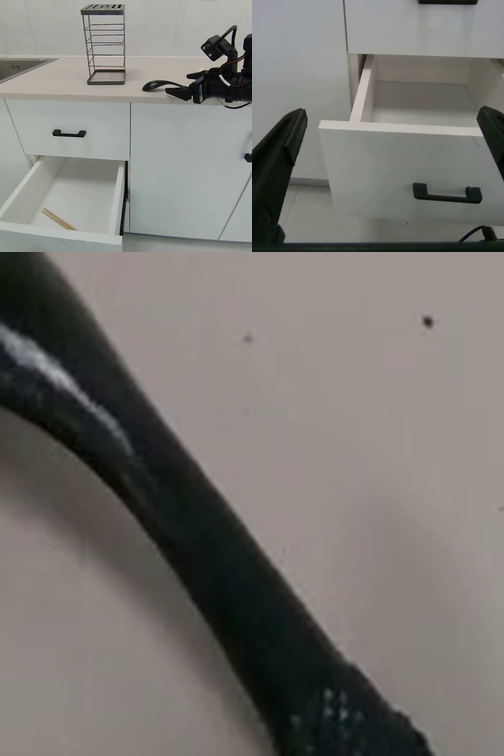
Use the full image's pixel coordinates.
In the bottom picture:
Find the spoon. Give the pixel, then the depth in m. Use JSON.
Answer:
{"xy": [175, 529], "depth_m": 0.127}

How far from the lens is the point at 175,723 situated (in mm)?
122

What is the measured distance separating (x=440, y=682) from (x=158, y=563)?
3.6 cm

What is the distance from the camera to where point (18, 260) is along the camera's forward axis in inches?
5.35

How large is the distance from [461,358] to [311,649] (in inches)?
2.58

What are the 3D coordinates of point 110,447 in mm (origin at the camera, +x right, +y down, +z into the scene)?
(-17, -6, 129)

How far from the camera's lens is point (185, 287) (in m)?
0.166

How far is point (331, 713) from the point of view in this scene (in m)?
0.120

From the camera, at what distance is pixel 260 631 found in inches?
4.87

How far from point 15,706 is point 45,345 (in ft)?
0.138

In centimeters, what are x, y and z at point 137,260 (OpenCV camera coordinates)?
(-1.8, -3.7, 16.8)

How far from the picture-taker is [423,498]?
15.1cm

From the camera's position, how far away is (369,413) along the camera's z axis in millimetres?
159

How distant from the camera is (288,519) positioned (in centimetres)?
14.3
